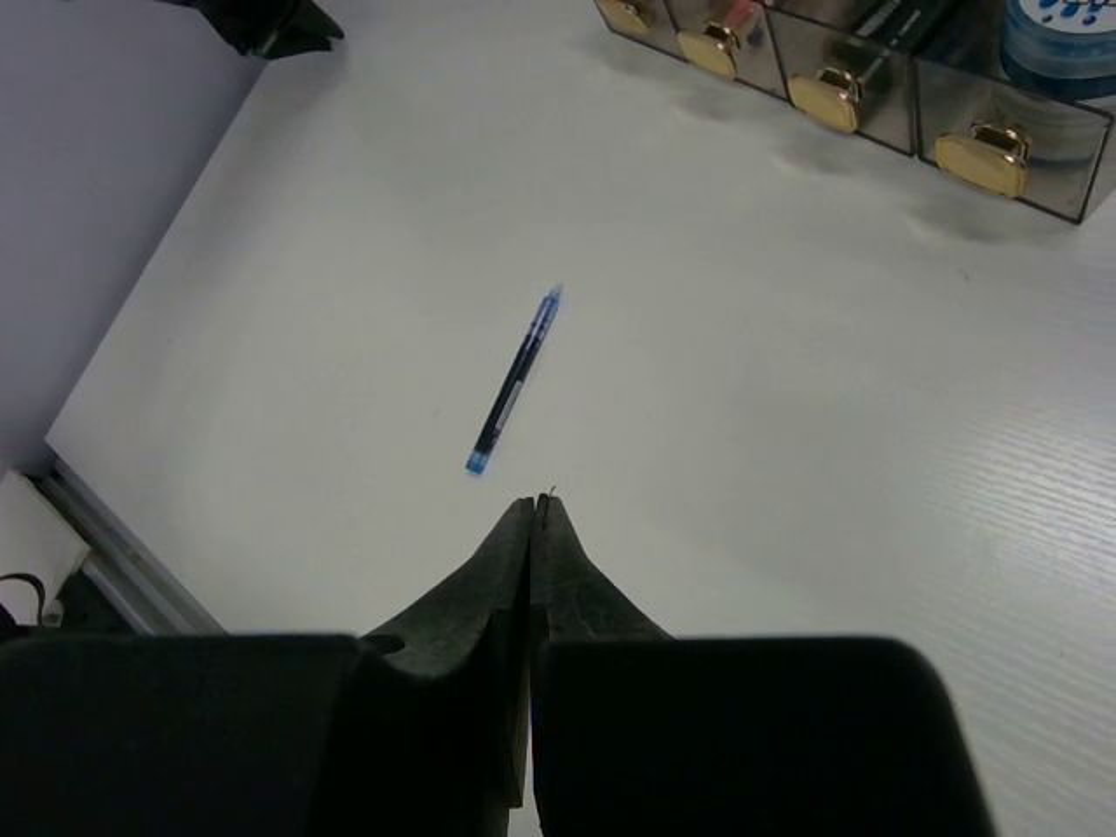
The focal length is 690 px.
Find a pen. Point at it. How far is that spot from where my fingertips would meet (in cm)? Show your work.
Where the fingertips would meet: pixel (536, 512), depth ≈ 14.9 cm
Pen: pixel (529, 349), depth ≈ 40.2 cm
Forward = object depth - fingertip depth = 40.2 - 14.9 = 25.3 cm
Right of the fingertips ≈ -1.3 cm
Down from the fingertips ≈ -6.2 cm
Straight-line distance = sqrt(forward^2 + right^2 + down^2) = sqrt(25.3^2 + (-1.3)^2 + (-6.2)^2) = 26.1 cm
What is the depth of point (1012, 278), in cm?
29.3
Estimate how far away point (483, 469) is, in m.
0.389
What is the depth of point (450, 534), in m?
0.386
